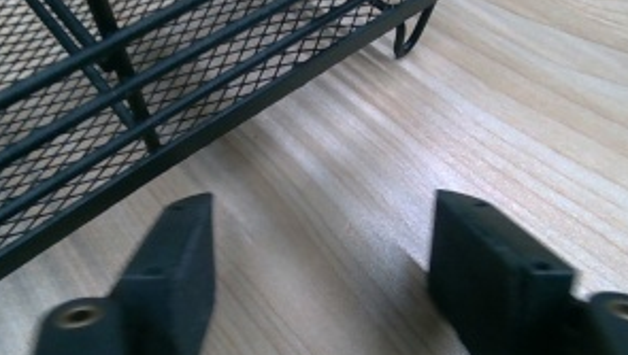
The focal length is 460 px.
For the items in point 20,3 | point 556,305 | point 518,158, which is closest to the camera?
point 556,305

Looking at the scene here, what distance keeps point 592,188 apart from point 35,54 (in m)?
0.172

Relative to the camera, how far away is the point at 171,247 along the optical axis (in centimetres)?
7.2

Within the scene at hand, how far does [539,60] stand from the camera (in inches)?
6.01

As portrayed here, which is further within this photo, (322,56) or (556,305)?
(322,56)

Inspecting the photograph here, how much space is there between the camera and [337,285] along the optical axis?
0.108m

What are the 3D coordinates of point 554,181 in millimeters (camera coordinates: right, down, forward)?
(64, 1, 127)

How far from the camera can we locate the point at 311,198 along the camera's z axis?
12.1 cm

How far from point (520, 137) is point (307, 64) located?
2.71 inches

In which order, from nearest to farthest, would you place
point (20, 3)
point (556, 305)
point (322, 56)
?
point (556, 305), point (322, 56), point (20, 3)

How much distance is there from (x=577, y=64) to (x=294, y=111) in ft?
0.300

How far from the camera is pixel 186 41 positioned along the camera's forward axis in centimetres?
15.5

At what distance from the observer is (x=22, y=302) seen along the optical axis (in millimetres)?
102

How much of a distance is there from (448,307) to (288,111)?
73 millimetres

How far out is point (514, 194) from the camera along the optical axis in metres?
0.125

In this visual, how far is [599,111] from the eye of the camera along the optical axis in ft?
0.465

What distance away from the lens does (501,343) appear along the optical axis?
0.070m

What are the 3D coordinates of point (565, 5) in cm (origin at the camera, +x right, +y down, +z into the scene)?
(8.7, -6.0, 16.9)

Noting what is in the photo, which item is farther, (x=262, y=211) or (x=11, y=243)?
(x=262, y=211)

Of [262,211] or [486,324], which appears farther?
[262,211]

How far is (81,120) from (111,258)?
0.166 ft

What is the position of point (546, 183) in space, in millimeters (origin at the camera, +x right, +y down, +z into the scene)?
(61, 2, 127)

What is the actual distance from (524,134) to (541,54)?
36mm
